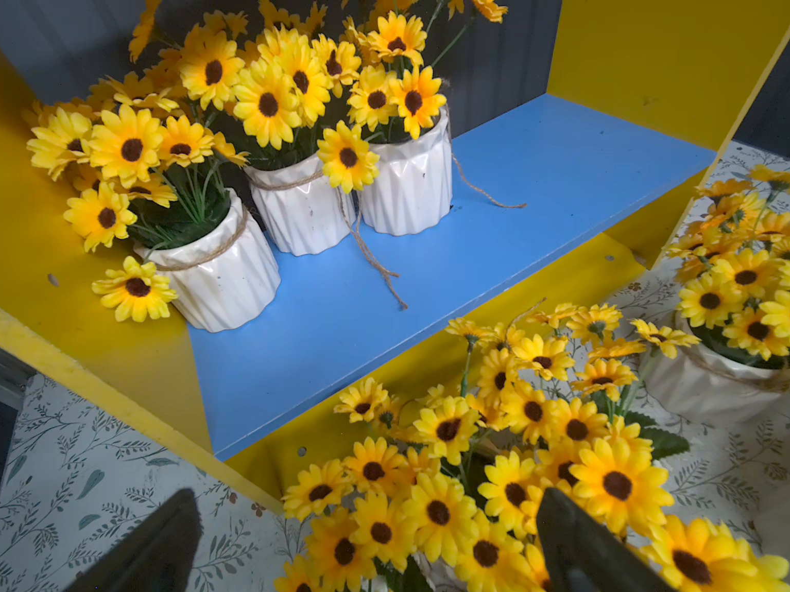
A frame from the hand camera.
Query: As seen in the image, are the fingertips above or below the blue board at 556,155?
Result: below
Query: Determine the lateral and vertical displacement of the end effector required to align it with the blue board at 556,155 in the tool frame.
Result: right by 200 mm, up by 58 mm
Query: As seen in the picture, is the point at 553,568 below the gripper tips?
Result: yes
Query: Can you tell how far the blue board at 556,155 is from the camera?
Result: 362 mm
